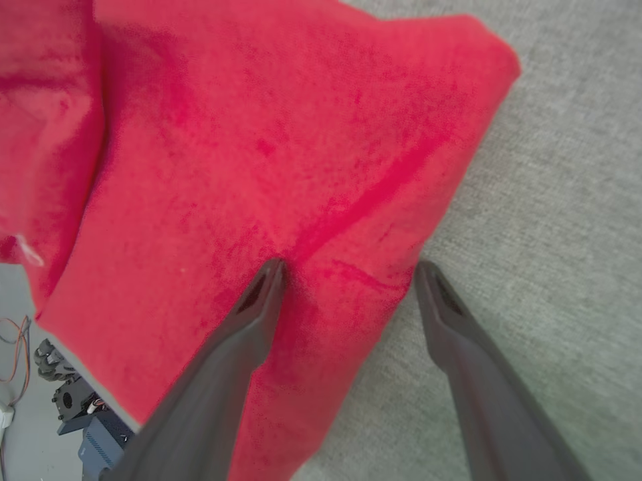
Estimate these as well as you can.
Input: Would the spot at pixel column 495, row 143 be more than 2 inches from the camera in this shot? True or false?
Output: true
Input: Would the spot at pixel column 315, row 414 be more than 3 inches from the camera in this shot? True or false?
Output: true
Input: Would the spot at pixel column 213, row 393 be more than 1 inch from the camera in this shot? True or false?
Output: true
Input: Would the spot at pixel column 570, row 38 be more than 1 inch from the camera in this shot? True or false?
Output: true
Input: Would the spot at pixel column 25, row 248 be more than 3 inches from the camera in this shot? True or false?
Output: true
